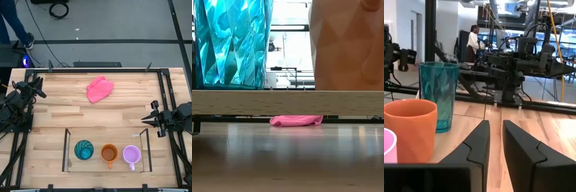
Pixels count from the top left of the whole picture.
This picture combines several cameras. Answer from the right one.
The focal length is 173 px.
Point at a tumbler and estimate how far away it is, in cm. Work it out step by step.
Location: (439, 93)
Edges: (421, 97), (455, 97)
Apparent size = 455 − 421 = 34 px
Physical size ≈ 7.6 cm
Distance = focal length × physical size / apparent size = 173 × 7.6 / 34 = 38.7 cm
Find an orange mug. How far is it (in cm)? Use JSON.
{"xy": [411, 128], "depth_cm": 25.6}
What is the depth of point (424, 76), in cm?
37.0
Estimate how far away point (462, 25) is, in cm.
533.8
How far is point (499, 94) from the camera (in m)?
0.852
